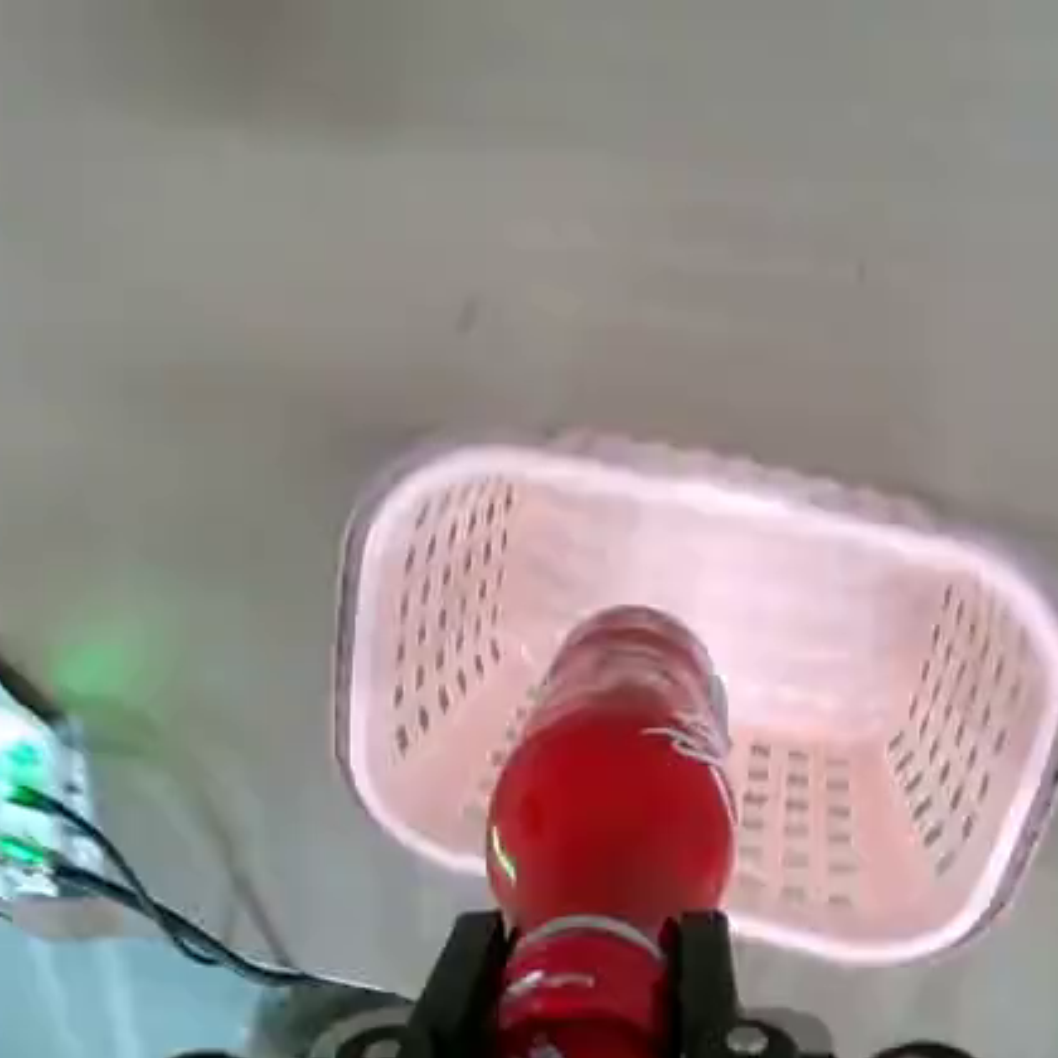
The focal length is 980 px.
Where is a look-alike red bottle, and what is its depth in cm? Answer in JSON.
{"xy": [610, 824], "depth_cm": 16.5}
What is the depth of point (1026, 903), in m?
0.618
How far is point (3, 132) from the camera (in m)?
0.518
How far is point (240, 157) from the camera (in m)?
0.504
